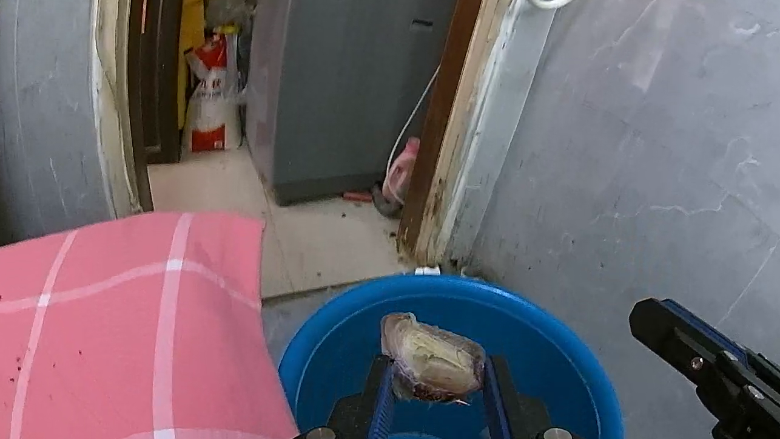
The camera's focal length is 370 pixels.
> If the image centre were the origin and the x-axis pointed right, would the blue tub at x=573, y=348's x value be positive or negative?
positive
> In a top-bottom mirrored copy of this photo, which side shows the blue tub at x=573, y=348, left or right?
right
